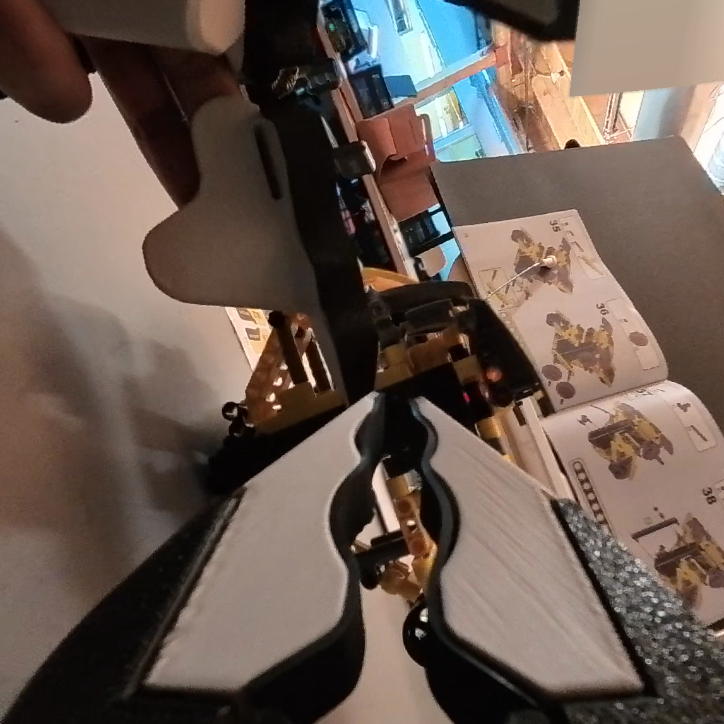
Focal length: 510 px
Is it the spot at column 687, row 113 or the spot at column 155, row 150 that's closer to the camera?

The spot at column 155, row 150

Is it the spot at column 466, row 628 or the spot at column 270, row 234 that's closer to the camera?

The spot at column 466, row 628

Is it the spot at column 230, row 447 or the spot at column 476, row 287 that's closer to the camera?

The spot at column 230, row 447

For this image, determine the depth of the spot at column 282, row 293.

0.162 m

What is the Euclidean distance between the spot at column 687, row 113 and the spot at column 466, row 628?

4.374 m

